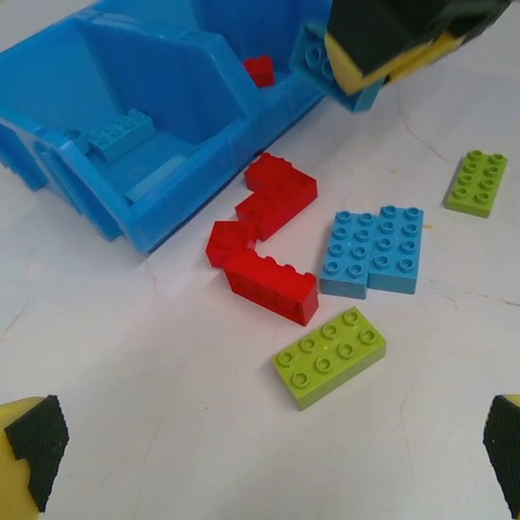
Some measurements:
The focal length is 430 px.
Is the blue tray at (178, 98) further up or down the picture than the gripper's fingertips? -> up
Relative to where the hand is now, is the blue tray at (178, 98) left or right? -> left
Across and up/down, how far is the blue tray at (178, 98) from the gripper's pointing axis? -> 86mm to the left, 35mm up
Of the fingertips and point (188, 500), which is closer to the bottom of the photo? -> point (188, 500)
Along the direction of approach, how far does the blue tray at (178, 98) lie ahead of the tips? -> ~359mm
